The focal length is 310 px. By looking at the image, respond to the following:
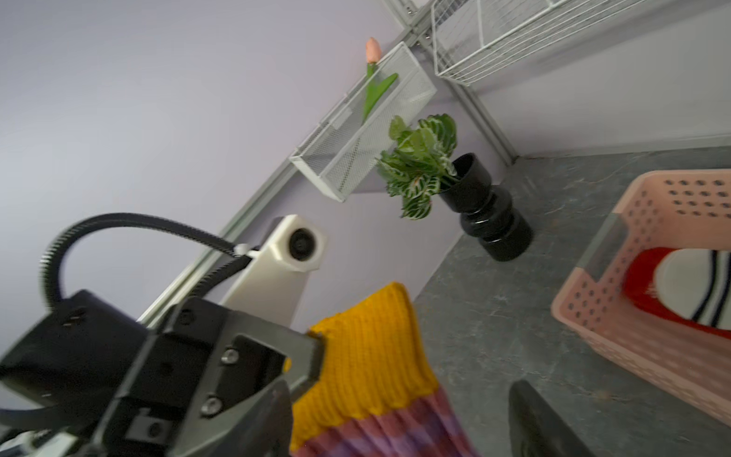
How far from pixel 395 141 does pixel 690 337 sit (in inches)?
18.01

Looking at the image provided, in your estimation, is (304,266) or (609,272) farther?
(609,272)

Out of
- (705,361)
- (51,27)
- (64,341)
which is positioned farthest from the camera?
(51,27)

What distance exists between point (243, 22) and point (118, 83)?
224 mm

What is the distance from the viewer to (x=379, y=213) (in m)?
0.70

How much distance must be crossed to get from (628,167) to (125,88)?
32.72 inches

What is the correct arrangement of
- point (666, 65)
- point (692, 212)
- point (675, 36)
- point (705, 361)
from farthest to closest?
point (666, 65) > point (675, 36) > point (692, 212) > point (705, 361)

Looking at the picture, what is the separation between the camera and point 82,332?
18.8 centimetres

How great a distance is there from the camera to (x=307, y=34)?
61.6 centimetres

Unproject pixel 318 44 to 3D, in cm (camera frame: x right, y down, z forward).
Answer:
(-8.8, -33.9, 62.4)

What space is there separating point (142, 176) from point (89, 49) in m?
0.19

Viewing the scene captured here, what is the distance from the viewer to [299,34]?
0.61 meters

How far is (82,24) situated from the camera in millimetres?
526

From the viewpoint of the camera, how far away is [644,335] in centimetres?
31.7

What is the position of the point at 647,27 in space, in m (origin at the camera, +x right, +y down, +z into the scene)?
(0.381, -0.254, 0.380)

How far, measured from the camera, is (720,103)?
1.230 feet

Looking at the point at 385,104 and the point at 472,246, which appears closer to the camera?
the point at 385,104

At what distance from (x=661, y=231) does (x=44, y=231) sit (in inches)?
35.08

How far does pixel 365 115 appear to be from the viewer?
607 mm

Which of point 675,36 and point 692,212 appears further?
point 675,36

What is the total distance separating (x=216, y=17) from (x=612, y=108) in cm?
70.6

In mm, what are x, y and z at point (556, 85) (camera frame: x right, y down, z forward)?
(359, -250, 548)

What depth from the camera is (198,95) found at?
0.58 m
